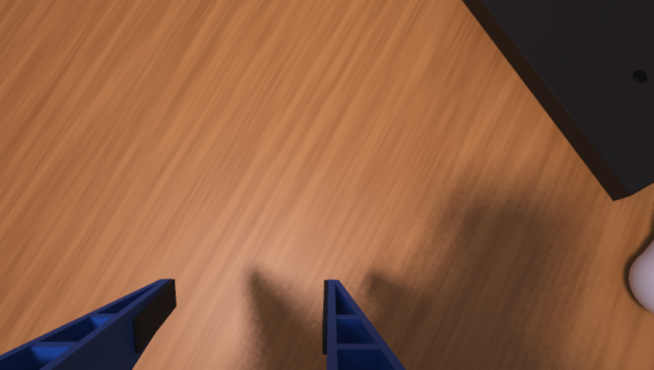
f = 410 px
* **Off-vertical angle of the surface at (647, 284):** 21 degrees
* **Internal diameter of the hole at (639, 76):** 0.005 m
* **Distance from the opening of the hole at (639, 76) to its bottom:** 0.004 m
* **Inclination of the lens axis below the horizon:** 76 degrees
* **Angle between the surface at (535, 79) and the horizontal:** 89 degrees
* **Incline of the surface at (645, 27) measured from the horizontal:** 0 degrees
